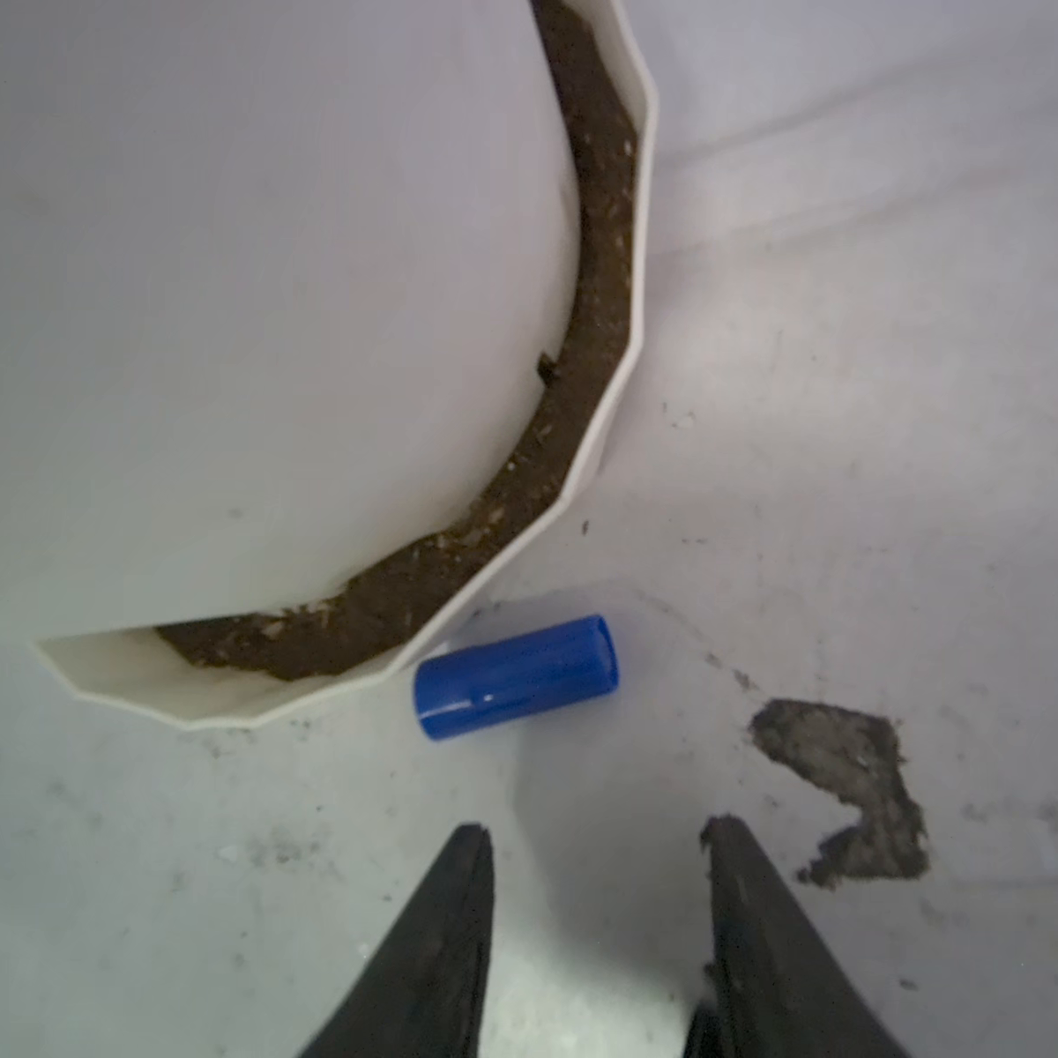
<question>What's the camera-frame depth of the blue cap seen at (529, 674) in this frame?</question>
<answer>I'd say 10.0 cm.</answer>
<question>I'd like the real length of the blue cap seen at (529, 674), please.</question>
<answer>Estimated 3.5 cm.</answer>
